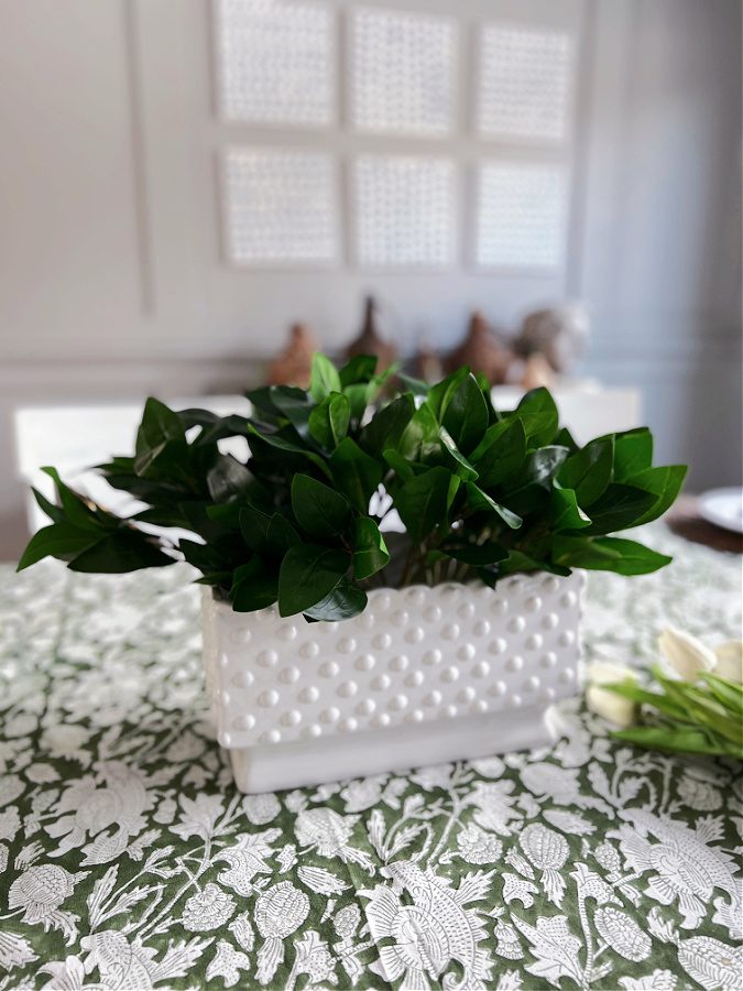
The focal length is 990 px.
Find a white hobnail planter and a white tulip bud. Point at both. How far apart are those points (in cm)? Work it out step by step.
White hobnail planter: at (391, 681), depth ≈ 69.9 cm
White tulip bud: at (610, 698), depth ≈ 80.0 cm
Offset in the image plane ≈ 18.3 cm
Depth offset = 80.0 − 69.9 = 10.1 cm
Straight-line distance = √(offset in the image plane² + depth offset²) = √(18.3² + 10.1²) = 20.9 cm
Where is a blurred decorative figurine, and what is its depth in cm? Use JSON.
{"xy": [372, 339], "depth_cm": 248.0}
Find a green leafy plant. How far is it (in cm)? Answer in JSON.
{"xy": [354, 487], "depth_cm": 67.6}
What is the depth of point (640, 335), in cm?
298.7
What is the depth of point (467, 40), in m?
2.595
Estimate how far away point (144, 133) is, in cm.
240.6
